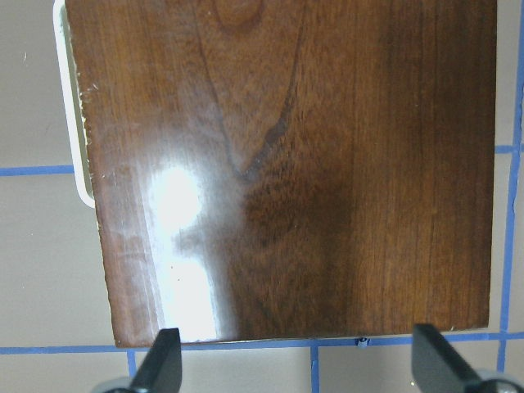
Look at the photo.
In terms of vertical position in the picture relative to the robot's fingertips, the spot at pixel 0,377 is further down.
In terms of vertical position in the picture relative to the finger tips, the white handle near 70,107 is further up.
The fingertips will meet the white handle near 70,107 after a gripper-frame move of 16.4 centimeters to the left, 11.2 centimeters up and 14.7 centimeters forward.
